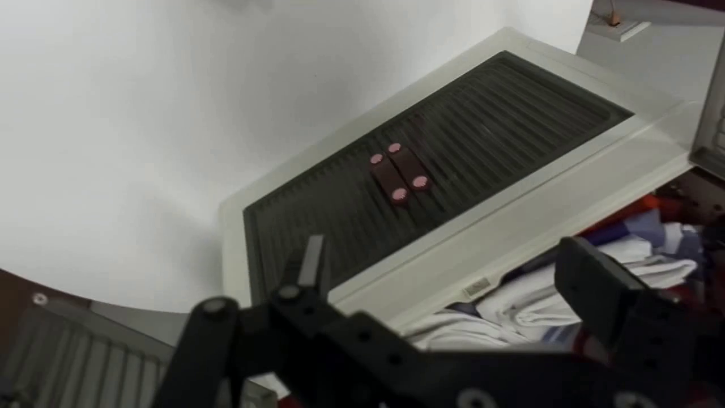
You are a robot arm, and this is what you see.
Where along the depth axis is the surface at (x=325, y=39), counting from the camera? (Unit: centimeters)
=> 48.7 cm.
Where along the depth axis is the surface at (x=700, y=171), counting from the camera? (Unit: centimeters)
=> 31.7 cm.
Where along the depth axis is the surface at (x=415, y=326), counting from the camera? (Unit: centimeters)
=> 34.5 cm.
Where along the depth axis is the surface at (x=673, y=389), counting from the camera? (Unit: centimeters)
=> 7.7 cm.
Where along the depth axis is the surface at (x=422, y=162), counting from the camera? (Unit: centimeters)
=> 45.1 cm.
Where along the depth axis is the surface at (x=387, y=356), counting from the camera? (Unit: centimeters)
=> 8.5 cm.
